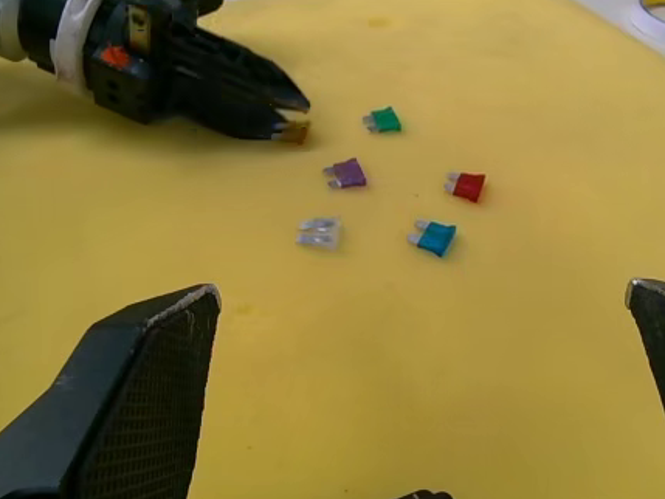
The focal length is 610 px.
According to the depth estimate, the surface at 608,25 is 42.7 centimetres from the camera.
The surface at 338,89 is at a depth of 34.3 centimetres.
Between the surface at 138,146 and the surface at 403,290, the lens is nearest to the surface at 403,290.
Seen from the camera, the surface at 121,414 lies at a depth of 6.7 centimetres.
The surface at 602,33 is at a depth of 41.8 centimetres.
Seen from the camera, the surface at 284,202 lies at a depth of 27.6 centimetres.
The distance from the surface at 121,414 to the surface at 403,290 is 18.0 centimetres.
